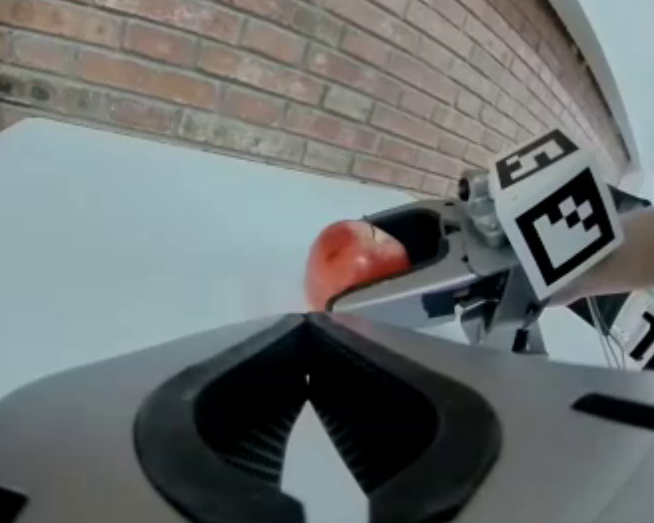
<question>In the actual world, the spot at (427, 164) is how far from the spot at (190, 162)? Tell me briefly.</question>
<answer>592 millimetres or so.</answer>
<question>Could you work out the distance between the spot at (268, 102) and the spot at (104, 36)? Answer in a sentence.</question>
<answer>That's roughly 295 millimetres.</answer>
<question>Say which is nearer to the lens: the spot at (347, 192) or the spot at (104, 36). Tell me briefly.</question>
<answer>Should be the spot at (104, 36).</answer>
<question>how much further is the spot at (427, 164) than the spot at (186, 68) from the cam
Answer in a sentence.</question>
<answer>That's about 367 millimetres.</answer>
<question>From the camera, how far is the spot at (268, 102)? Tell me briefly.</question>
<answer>474 millimetres from the camera.</answer>
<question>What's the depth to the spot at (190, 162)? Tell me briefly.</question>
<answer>421 millimetres, roughly.</answer>
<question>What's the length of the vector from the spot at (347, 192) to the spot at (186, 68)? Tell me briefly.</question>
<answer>About 384 millimetres.</answer>
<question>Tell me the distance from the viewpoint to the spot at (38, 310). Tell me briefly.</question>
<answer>Depth: 142 millimetres.</answer>
